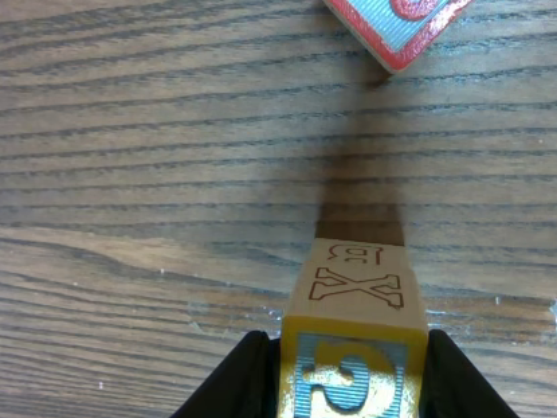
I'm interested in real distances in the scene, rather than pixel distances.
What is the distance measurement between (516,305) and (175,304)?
119mm

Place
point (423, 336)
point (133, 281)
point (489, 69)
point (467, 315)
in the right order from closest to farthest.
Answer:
point (423, 336) < point (489, 69) < point (467, 315) < point (133, 281)

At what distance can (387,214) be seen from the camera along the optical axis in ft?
0.455

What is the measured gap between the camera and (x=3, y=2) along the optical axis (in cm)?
14.7

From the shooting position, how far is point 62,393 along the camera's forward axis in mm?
187

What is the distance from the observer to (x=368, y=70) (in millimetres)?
128

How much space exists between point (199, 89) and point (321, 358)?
0.092m

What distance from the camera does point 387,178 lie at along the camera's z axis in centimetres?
13.5

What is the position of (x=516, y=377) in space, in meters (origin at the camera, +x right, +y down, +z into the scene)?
(0.083, 0.059, 0.144)

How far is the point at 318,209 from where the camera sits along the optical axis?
143 millimetres

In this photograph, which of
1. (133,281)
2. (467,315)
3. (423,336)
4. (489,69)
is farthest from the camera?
(133,281)

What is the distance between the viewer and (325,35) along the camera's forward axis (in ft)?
0.420

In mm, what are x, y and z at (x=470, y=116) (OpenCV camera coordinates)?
(58, -28, 125)

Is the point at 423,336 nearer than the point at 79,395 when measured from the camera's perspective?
Yes

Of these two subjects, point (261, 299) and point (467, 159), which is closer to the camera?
point (467, 159)

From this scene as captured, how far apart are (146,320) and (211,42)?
102mm

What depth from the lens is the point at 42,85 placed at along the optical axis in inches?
5.99

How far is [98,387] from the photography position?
0.598 ft

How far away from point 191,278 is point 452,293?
0.299 ft

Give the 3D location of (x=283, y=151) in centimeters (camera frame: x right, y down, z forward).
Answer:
(0.2, -1.8, 14.0)

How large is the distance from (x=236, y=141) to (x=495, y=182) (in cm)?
8.3

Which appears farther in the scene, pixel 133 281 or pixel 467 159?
pixel 133 281

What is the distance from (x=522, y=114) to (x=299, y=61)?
0.226 ft
